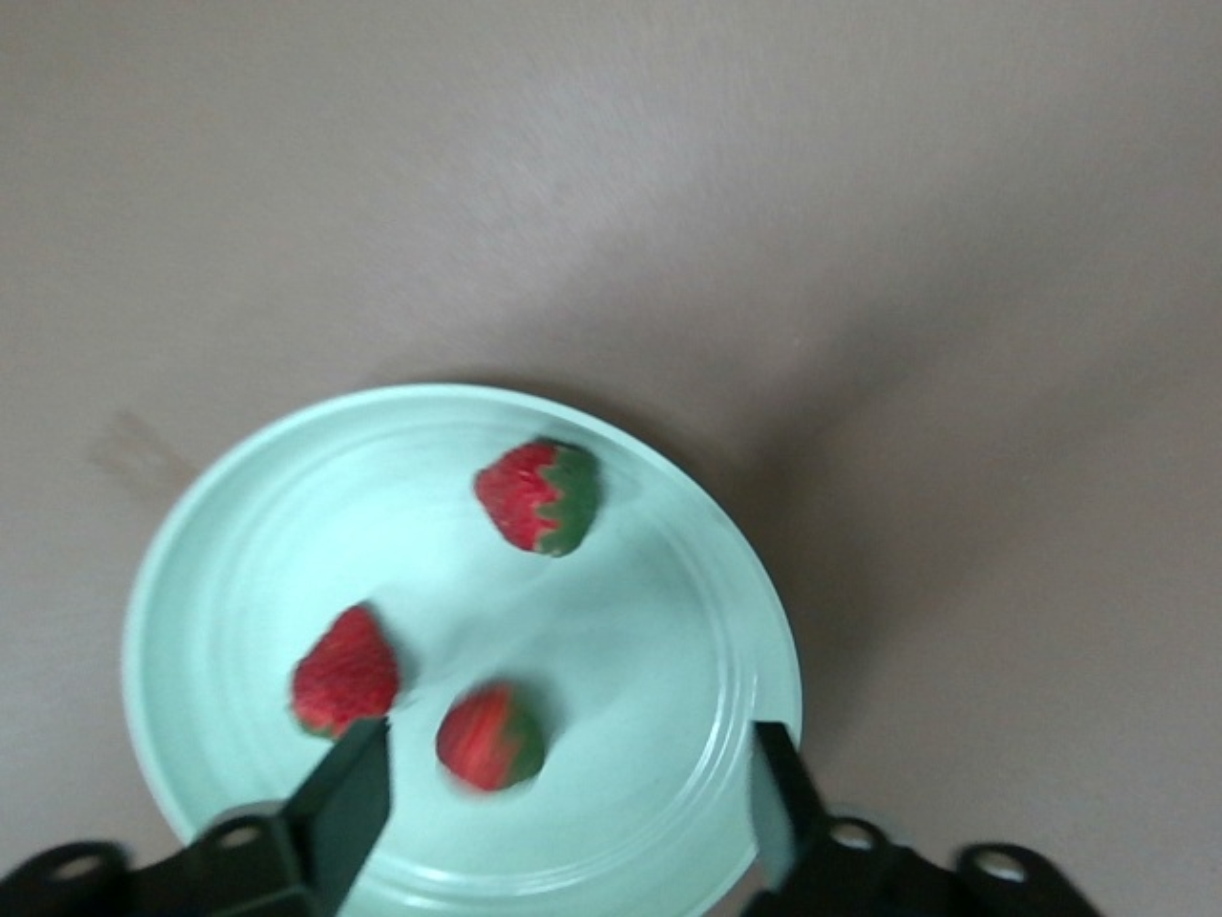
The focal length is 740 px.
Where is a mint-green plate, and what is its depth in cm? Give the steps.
Position in the image: (655, 640)
Opposite edges: (125, 650), (793, 650)
Size in pixels = 793 - 125 = 668 px
True size ~ 19.2 cm
Depth = focal length * true size / size in pixels = 740 * 19.2 / 668 = 21.3 cm
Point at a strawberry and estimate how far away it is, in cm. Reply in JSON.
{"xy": [346, 679], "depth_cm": 21.4}
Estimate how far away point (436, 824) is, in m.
0.246
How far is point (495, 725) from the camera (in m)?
0.221
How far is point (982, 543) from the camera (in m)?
0.223
